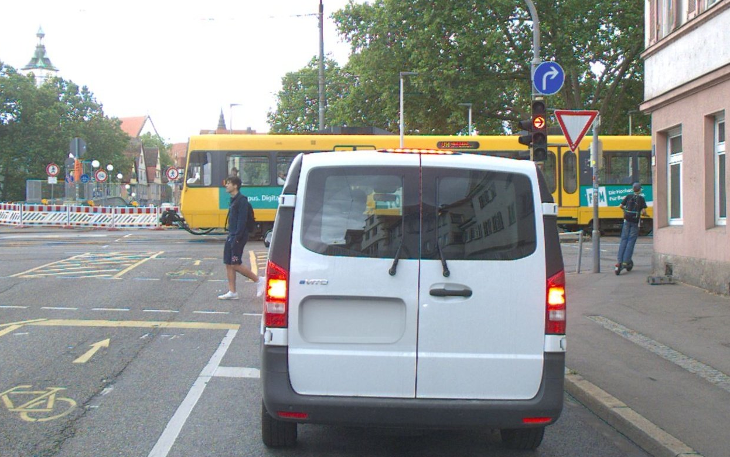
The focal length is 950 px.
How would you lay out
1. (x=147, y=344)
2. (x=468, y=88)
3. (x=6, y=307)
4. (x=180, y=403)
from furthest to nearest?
1. (x=468, y=88)
2. (x=6, y=307)
3. (x=147, y=344)
4. (x=180, y=403)

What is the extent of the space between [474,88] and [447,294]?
37466 mm

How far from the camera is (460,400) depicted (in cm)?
540

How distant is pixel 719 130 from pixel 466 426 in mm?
12368

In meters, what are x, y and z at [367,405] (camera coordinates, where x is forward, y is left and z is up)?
(5.37, -0.01, -0.95)

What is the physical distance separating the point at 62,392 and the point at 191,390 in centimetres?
105

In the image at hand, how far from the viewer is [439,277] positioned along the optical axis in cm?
544

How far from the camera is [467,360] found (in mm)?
5435

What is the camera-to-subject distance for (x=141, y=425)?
22.2 feet

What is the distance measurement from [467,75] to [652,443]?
36.3 meters

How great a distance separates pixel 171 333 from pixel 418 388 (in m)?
6.30

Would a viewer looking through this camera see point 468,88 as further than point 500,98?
No

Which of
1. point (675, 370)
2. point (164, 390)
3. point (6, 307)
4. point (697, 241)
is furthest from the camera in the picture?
point (697, 241)

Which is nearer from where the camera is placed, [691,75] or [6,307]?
[6,307]

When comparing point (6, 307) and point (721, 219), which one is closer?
point (6, 307)

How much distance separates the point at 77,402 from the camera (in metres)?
7.44

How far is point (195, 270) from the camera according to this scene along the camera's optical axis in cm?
2002

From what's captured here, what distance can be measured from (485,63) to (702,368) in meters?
35.4

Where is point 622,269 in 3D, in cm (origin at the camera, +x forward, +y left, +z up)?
(2064, -562, -86)

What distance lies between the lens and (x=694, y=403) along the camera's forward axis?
7387 millimetres

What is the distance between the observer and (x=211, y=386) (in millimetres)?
8277

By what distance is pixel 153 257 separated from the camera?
2445 cm

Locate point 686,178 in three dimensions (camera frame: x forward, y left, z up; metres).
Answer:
(17.24, -5.87, 0.86)
